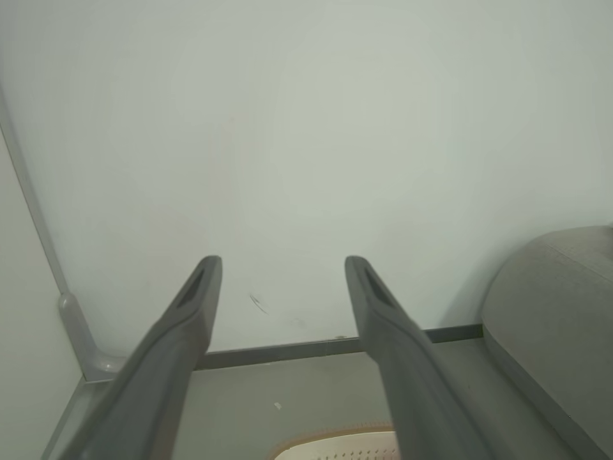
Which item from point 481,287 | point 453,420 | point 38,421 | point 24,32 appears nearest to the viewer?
point 453,420

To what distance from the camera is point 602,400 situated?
0.475 metres

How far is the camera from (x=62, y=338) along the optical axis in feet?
1.718

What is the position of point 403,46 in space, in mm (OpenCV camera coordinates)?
(150, -284, 481)

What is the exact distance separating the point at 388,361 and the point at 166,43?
50.5 centimetres

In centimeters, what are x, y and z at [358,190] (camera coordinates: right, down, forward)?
(9.7, -7.3, 58.3)

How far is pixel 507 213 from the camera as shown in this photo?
26.13 inches

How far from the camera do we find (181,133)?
1.578 feet

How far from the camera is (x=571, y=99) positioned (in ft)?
1.861

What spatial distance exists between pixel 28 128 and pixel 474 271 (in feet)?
2.899

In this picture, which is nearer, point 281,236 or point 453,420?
point 453,420

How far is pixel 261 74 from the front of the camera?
1.525 feet

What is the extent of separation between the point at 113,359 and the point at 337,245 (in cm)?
50.1

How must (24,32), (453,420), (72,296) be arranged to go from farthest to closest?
(72,296), (24,32), (453,420)

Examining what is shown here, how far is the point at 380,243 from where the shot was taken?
64.8 centimetres

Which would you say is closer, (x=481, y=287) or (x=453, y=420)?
(x=453, y=420)

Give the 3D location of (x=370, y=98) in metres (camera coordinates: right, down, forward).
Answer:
(0.105, -0.214, 0.510)

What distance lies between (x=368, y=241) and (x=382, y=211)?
0.228ft

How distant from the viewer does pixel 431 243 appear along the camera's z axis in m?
0.670

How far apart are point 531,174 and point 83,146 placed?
80.9 cm

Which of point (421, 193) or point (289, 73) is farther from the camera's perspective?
point (421, 193)

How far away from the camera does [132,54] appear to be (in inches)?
16.54

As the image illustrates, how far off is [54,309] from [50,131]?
0.972ft
